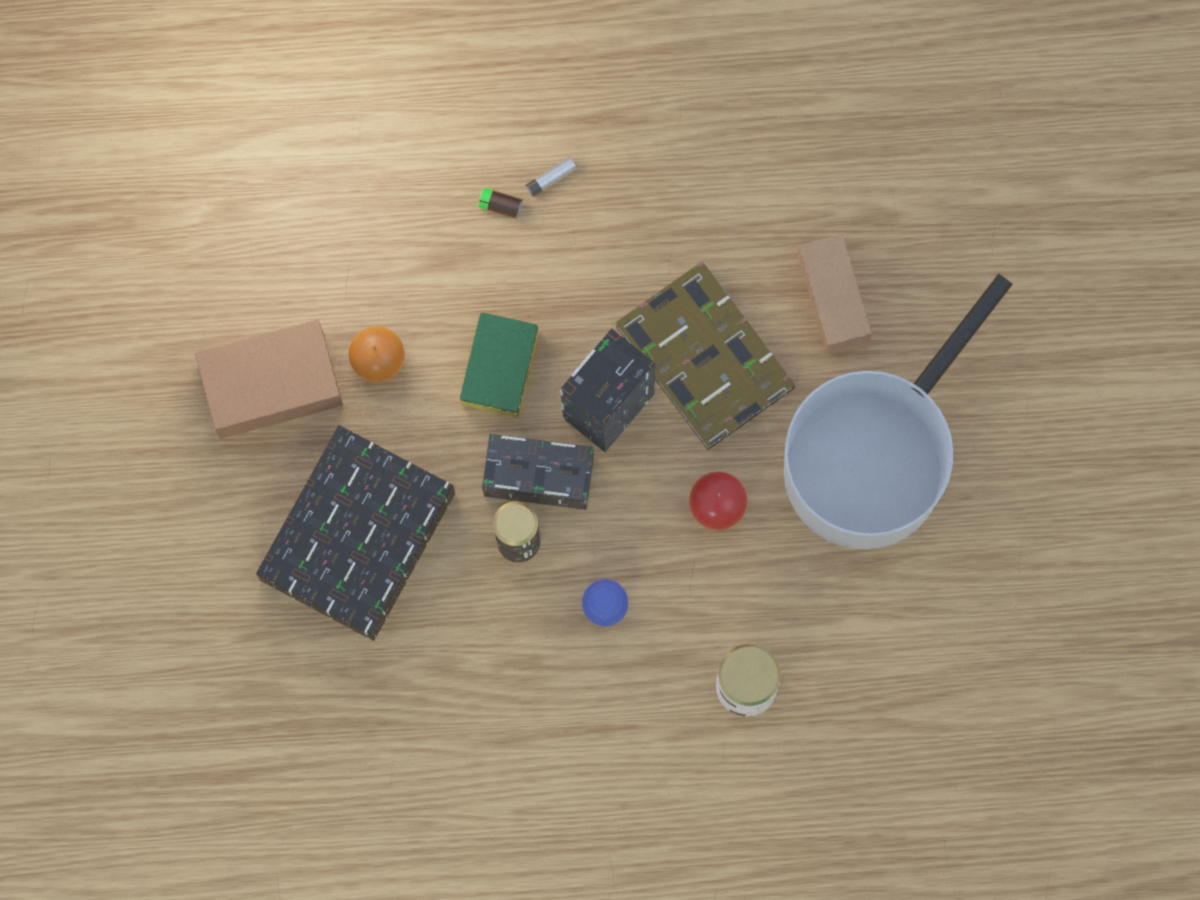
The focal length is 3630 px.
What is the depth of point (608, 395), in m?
4.270
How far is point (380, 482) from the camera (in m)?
4.374
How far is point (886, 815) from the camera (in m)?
4.352
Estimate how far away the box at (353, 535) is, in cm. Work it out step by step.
Real size ~ 20.9 cm
Edge pixels: (314, 608), (397, 456)
Apparent size = sqrt((397 - 314)**2 + (608 - 456)**2) = 173 px
Distance from the camera = focal length * real size / apparent size = 3630 * 20.9 / 173 = 438.5 cm
